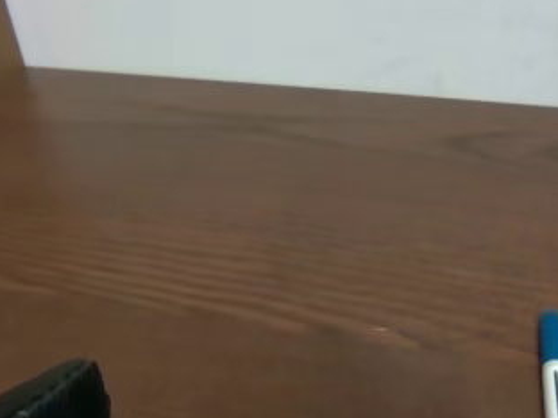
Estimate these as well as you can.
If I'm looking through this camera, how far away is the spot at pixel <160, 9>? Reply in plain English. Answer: By my estimate, the spot at pixel <160, 9> is 0.676 m from the camera.
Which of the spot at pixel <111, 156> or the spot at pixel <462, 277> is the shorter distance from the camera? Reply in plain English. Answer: Of the spot at pixel <462, 277> and the spot at pixel <111, 156>, the one nearer the lens is the spot at pixel <462, 277>.
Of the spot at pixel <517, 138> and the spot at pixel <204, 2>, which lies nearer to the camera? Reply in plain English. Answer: Comparing the spot at pixel <517, 138> and the spot at pixel <204, 2>, the smaller distance from the camera belongs to the spot at pixel <517, 138>.
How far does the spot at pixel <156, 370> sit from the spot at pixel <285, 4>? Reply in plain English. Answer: The direct distance between the spot at pixel <285, 4> and the spot at pixel <156, 370> works out to 0.423 m.
